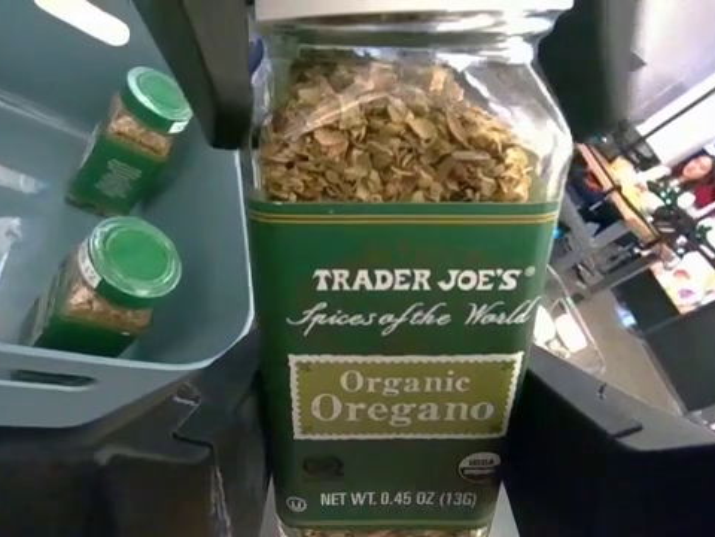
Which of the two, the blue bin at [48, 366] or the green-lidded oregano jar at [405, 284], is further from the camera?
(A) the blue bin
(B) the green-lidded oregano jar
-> (A) the blue bin
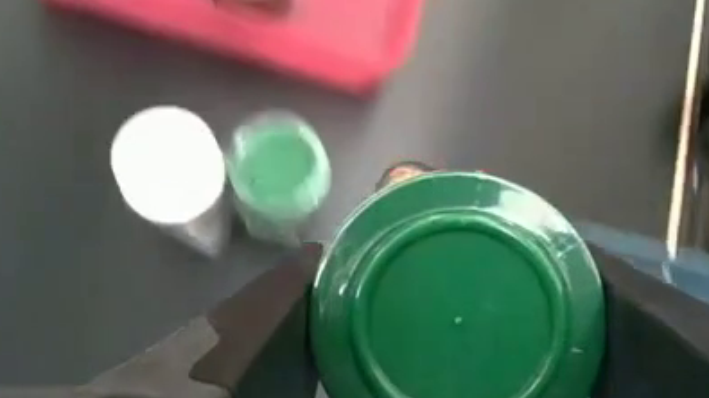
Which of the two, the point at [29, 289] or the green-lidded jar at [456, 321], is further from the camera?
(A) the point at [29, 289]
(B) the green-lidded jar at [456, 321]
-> (A) the point at [29, 289]
